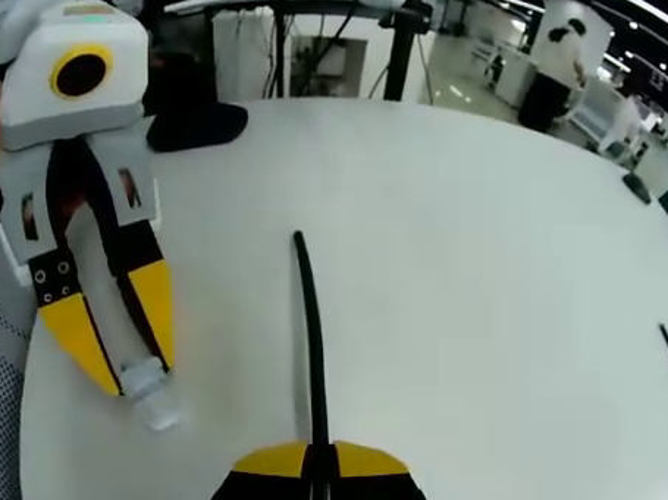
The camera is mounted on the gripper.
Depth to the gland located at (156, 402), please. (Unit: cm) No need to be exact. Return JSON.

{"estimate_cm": 11}

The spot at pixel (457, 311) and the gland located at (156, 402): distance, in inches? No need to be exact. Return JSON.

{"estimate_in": 7}

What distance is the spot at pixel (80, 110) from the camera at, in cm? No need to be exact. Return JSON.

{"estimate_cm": 9}

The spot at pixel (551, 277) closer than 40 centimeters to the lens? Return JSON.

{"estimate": true}

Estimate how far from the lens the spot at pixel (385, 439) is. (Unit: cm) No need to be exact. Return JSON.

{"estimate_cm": 12}

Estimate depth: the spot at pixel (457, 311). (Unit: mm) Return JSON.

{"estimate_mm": 172}

